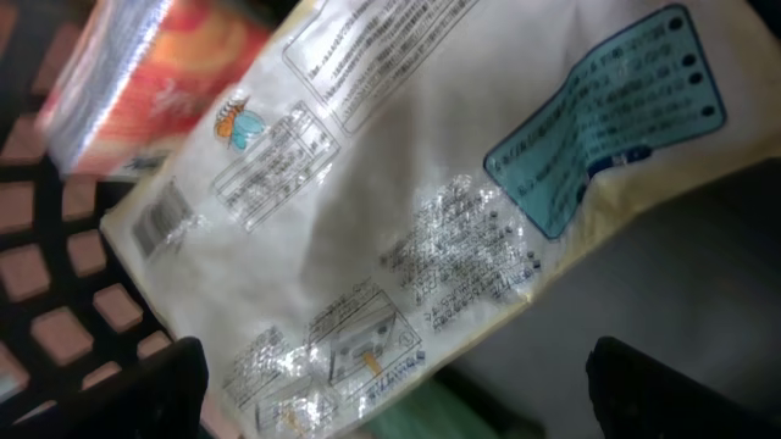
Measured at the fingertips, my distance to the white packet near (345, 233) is 4.0 cm.
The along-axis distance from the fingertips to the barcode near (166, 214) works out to 4.8 cm.
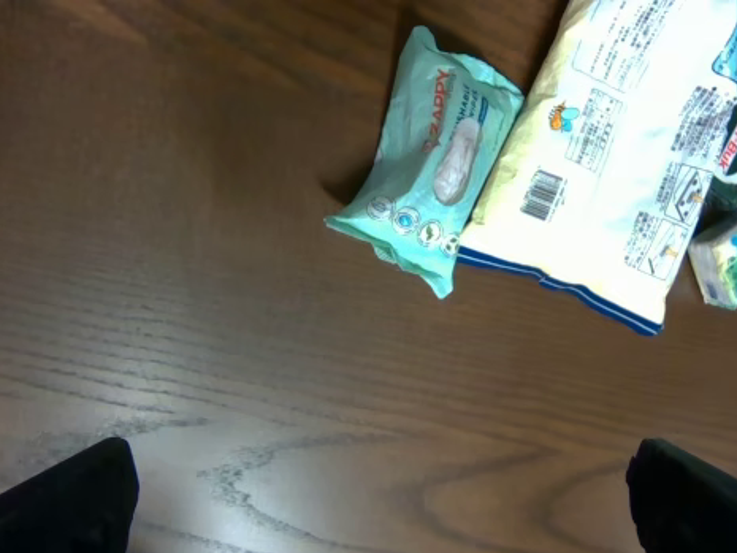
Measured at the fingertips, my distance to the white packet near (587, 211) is 21.9 cm.
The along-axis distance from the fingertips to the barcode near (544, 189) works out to 19.3 cm.
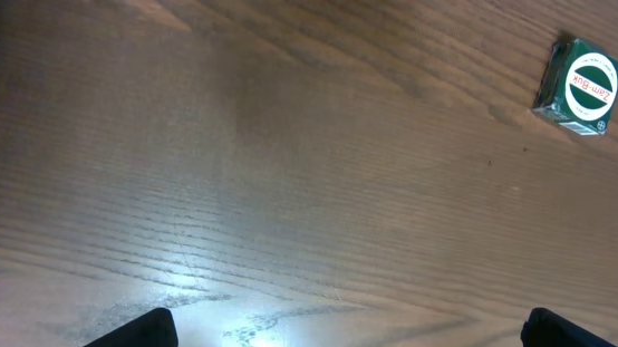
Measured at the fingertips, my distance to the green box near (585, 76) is 32.6 cm.
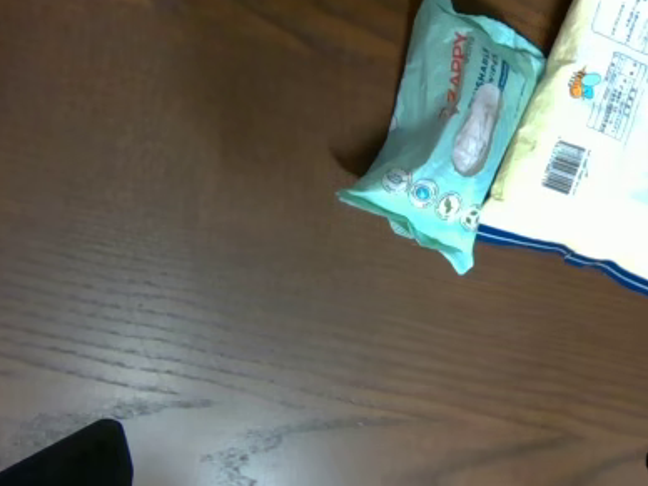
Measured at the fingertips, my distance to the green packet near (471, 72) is 20.0 cm.
